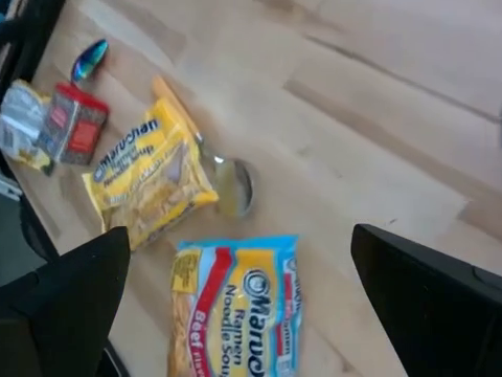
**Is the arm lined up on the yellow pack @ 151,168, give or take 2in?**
No

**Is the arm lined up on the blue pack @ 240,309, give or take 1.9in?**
No

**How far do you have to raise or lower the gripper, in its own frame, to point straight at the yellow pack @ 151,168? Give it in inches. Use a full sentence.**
The up/down offset of the yellow pack @ 151,168 from the tool axis, in the end effector's frame, is 1.5in down.

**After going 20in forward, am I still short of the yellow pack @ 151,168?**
No

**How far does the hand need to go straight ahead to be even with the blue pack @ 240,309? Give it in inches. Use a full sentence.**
The axial distance from the jaws to the blue pack @ 240,309 is 3.9in.

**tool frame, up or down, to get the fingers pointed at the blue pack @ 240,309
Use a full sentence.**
To aim directly at the blue pack @ 240,309, the end effector must shift, in its own frame, down.

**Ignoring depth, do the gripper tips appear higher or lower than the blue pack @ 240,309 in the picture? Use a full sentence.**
The gripper tips are higher in the picture.

